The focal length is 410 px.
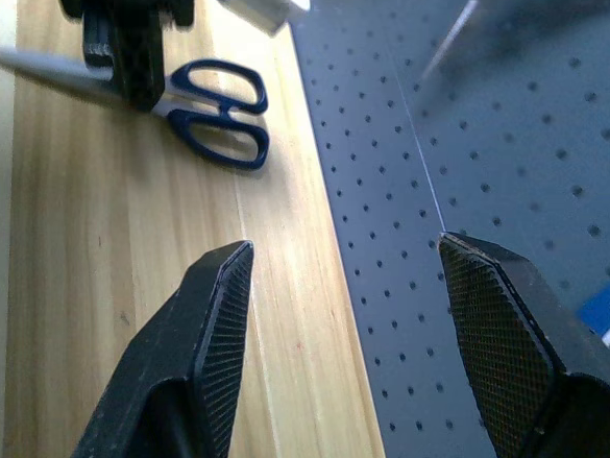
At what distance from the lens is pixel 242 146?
1.079ft

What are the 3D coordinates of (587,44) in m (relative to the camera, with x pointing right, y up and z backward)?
(0.169, 0.110, -0.240)

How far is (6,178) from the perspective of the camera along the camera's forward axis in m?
0.209

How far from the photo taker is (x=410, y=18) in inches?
12.92

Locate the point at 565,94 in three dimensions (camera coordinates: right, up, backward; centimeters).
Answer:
(15.9, 8.2, -24.6)

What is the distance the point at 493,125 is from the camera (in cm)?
27.5

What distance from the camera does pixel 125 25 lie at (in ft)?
0.672

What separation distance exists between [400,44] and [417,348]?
0.244m

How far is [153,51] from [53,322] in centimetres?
15.2

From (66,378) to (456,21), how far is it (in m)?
0.332

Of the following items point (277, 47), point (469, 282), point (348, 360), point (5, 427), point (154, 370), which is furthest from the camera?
point (277, 47)

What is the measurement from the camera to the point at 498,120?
0.273m

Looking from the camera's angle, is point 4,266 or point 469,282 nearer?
point 469,282

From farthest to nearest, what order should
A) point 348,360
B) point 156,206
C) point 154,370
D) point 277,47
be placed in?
1. point 277,47
2. point 348,360
3. point 156,206
4. point 154,370

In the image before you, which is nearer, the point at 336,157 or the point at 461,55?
the point at 461,55

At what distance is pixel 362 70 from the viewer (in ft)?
1.189

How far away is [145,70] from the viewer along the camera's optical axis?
23.9 centimetres

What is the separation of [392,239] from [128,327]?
0.666ft

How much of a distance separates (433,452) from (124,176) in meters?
0.285

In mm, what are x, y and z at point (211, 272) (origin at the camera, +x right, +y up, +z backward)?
(-18, -8, -79)

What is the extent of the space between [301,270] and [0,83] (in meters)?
0.228

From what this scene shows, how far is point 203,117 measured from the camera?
0.302 metres
